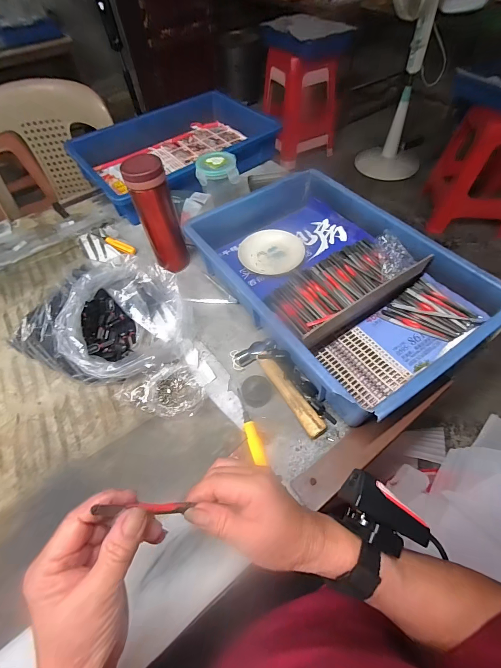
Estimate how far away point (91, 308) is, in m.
0.427
